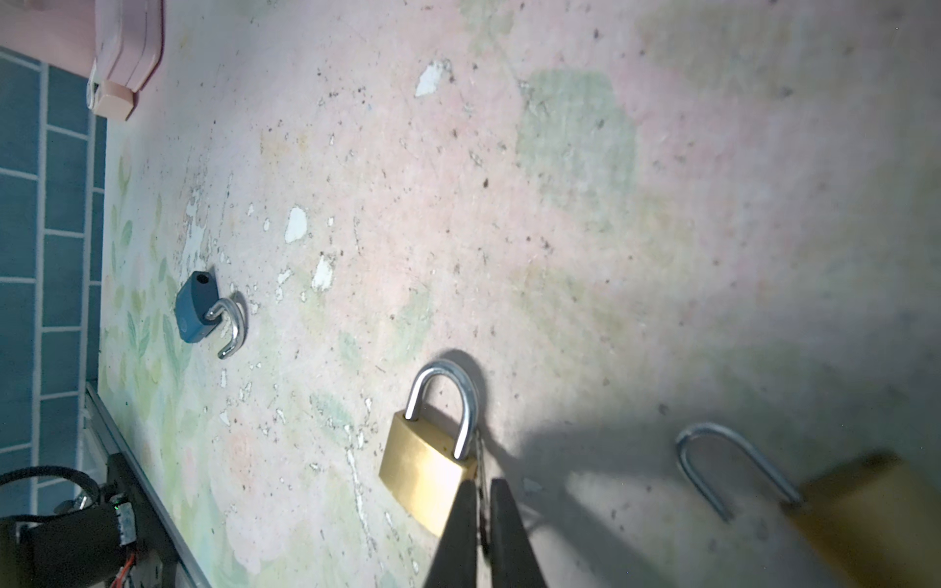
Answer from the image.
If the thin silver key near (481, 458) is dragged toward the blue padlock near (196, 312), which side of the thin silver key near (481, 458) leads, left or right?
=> Left.
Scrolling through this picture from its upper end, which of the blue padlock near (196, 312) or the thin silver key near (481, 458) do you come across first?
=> The blue padlock.
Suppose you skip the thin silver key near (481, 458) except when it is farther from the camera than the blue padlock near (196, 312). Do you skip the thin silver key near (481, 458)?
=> Yes.
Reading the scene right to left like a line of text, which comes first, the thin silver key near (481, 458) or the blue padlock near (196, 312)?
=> The thin silver key.
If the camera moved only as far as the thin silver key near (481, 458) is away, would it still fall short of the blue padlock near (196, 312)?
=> Yes.
